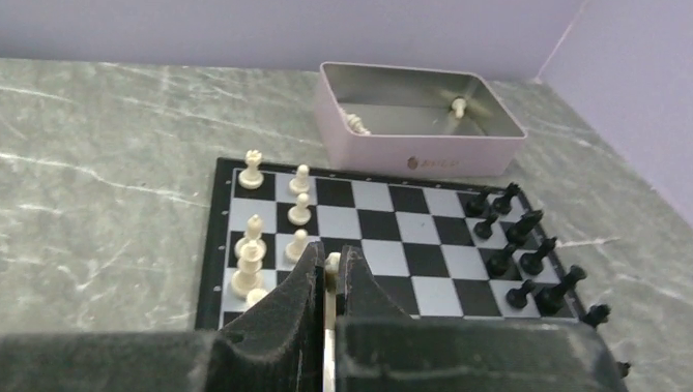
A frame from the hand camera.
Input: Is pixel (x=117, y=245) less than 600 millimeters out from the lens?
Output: Yes.
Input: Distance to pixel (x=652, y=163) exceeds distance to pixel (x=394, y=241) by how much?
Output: Roughly 188 millimeters.
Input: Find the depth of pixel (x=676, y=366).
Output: Roughly 340 millimeters.
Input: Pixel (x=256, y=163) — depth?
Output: Roughly 333 millimeters.
